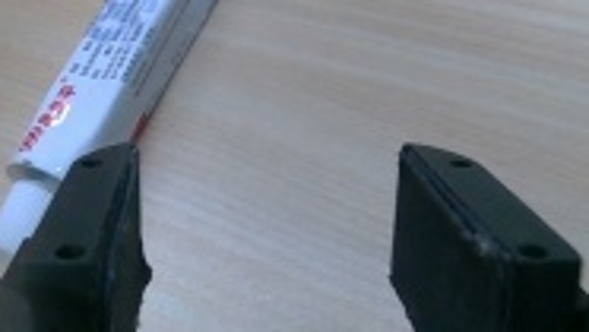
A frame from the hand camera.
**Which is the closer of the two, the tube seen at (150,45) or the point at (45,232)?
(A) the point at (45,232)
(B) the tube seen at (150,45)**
A

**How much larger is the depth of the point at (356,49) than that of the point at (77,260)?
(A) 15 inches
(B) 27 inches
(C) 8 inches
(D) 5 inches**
D

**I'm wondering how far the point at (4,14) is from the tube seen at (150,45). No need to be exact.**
2 inches

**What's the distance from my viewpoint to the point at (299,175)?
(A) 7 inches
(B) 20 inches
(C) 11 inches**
A

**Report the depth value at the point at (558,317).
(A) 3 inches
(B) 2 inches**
A

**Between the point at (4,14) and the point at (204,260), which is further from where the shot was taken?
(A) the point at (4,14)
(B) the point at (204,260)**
A

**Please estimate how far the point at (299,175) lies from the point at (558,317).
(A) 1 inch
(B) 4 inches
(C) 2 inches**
B

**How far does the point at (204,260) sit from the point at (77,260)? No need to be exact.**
4 inches

